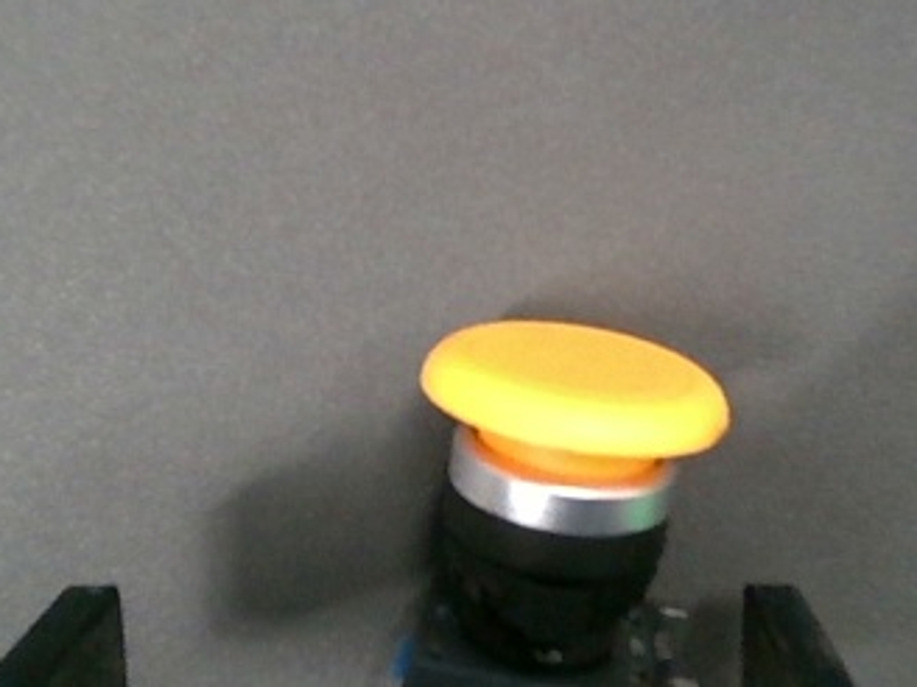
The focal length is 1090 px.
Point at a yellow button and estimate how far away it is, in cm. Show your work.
Pixel: (571, 400)
Endpoints: (424, 376), (725, 427)
Span in pixels = √((725 - 424)² + (427 - 376)²) = 305 px
True span ≈ 3.8 cm
Distance = focal length · true span / span in pixels = 1090 · 3.8 / 305 = 13.6 cm
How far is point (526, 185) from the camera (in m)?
0.157
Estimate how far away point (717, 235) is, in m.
0.156
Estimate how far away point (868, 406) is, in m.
0.158
